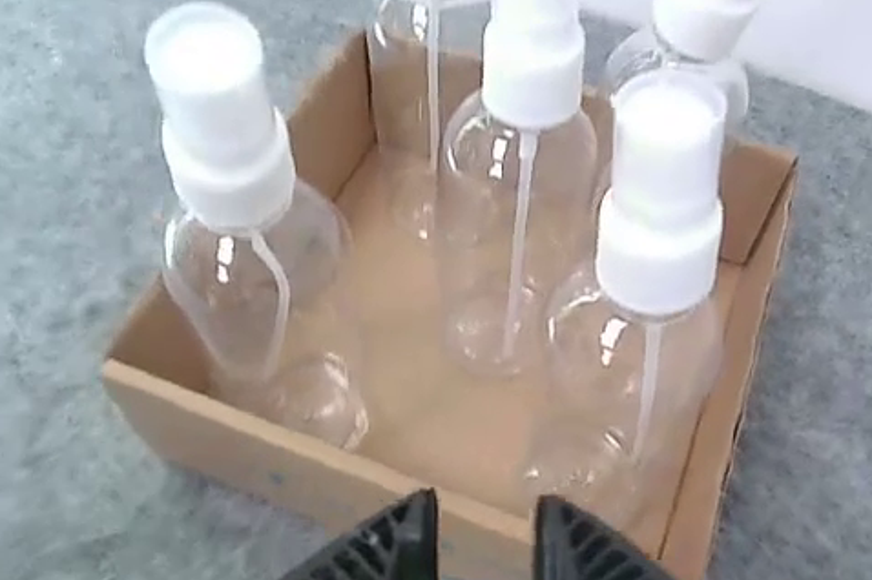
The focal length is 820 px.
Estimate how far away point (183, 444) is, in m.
0.23
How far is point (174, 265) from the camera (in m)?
0.17
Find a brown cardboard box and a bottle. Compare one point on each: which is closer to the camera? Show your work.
Brown cardboard box: at (449, 433), depth ≈ 26.5 cm
Bottle: at (254, 241), depth ≈ 16.5 cm
Comparison: 16.5 < 26.5
Closer: bottle
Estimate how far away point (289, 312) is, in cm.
18.7
